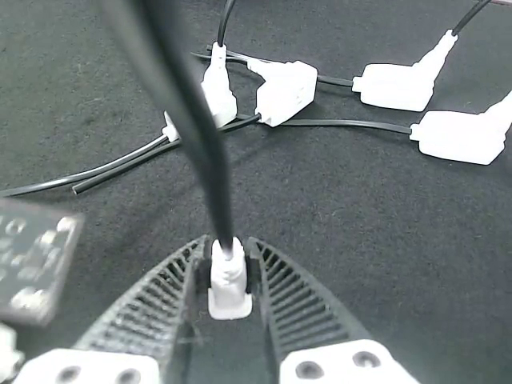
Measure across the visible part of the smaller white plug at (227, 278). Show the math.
Actual size ≈ 1.2 cm
Endpoints: (210, 278), (246, 278)
Size in the image = 246 − 210 = 36 px
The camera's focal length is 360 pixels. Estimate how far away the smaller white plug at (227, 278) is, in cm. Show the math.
Depth = focal length × actual size / size in the image = 360 × 1.2 / 36 = 12.0 cm
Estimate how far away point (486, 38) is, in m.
0.310
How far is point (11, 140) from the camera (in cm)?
27.5
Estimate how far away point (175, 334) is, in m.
0.085
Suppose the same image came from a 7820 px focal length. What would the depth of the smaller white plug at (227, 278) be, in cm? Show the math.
Depth = focal length × actual size / size in the image = 7820 × 1.2 / 36 = 260.7 cm
